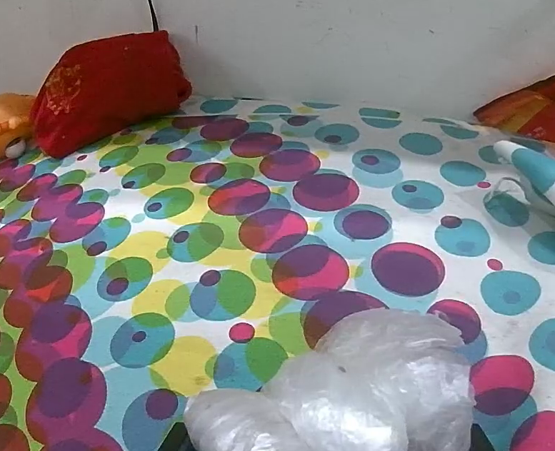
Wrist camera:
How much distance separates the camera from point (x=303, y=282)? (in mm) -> 164 mm from the camera.
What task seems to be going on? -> A gripper wrapped in clear plastic seems to be moving over a covered surface, perhaps to pick up one of the items at the back.
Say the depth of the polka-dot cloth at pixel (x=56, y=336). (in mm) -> That's 155 mm.
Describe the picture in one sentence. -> A surface with a colorful dotted cover stands against a pale wall, with a red bundle at the back left, other items at the edges and crumpled clear plastic in front.
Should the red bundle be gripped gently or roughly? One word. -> Gently
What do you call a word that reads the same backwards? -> A palindrome
